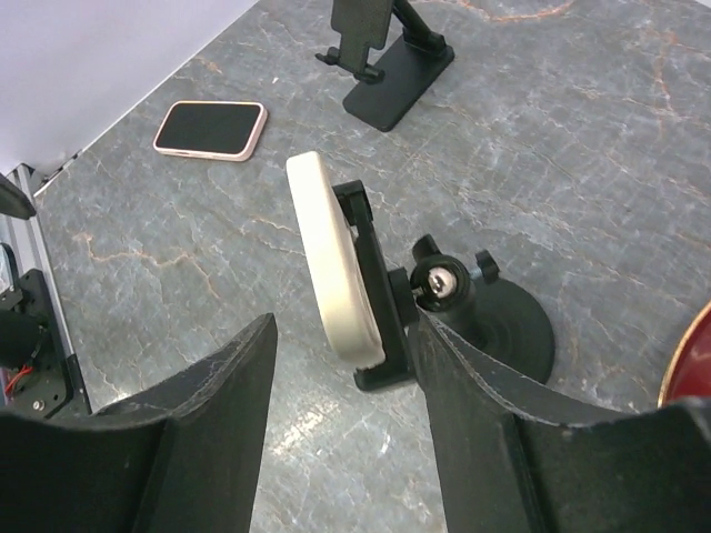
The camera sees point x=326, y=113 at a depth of 48.5 centimeters.
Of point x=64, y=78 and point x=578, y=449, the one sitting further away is point x=64, y=78.
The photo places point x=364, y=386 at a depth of 18.1 centimeters.
